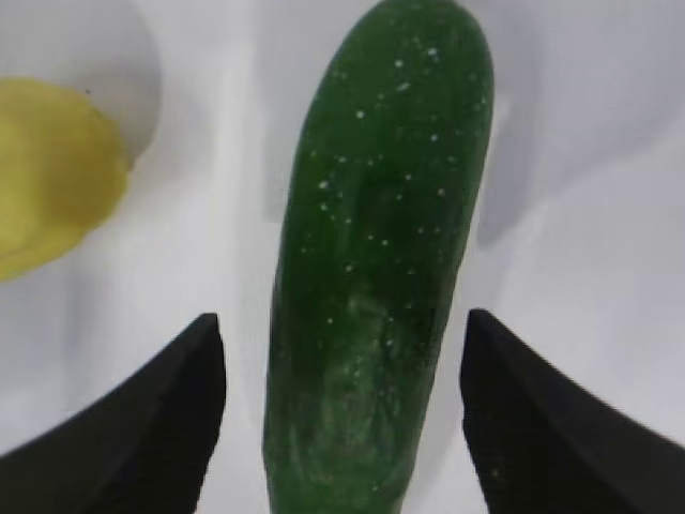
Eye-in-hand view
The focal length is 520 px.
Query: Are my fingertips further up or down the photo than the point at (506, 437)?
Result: up
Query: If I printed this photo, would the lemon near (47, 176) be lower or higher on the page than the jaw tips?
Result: higher
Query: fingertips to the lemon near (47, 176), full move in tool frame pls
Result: left by 0.064 m, up by 0.037 m, forward by 0.014 m
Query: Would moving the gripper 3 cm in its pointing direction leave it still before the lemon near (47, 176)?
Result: no
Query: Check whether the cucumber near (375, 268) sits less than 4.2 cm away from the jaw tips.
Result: yes
